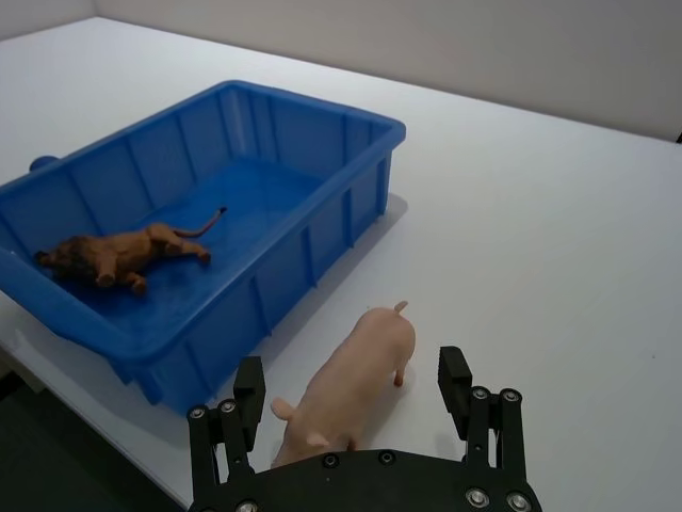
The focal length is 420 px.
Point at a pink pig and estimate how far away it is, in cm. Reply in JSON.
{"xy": [327, 420], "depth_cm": 17.3}
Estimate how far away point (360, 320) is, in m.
0.209
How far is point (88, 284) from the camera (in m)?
0.266
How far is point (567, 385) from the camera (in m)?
0.228
